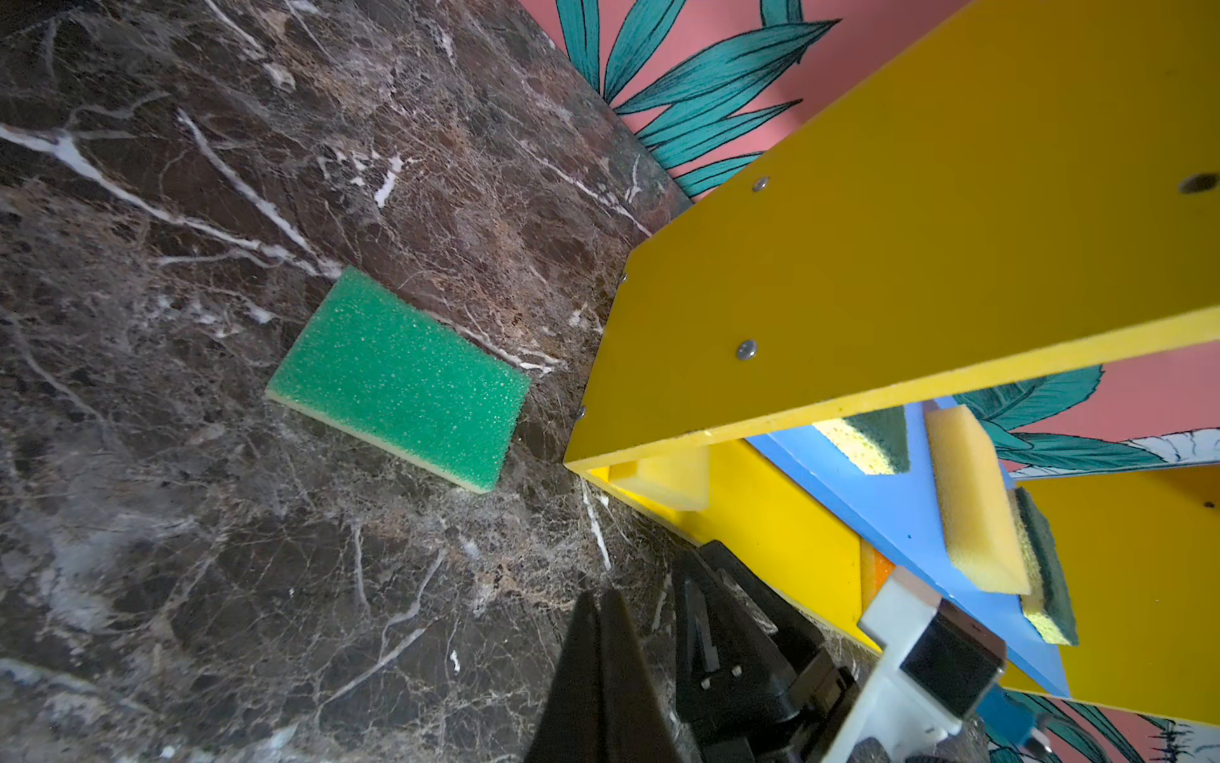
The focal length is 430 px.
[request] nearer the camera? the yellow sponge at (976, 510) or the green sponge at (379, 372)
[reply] the green sponge
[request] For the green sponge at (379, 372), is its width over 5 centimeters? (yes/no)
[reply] yes
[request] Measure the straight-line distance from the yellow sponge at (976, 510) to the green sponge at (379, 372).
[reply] 38.3 centimeters
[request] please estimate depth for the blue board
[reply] 25.0 centimeters
